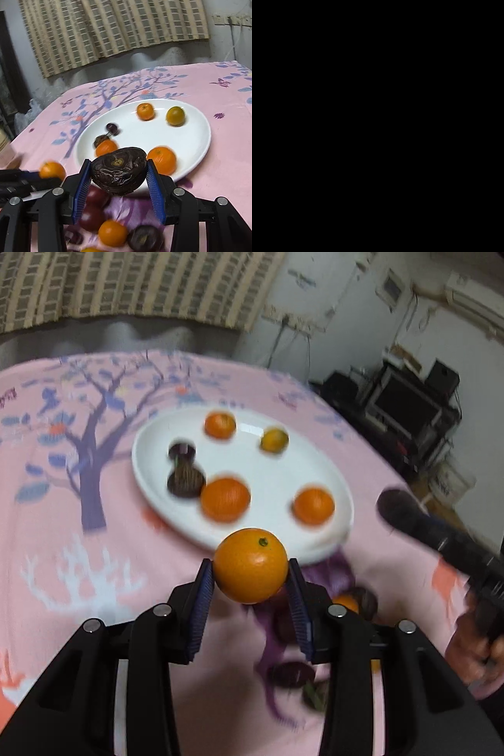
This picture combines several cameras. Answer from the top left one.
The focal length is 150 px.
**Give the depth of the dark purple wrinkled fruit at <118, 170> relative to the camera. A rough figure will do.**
0.11 metres

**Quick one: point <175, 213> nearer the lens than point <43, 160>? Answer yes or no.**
yes

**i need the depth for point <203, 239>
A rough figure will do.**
0.11 metres

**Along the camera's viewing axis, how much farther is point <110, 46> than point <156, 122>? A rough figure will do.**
0.56 metres

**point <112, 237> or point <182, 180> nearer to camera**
point <112, 237>

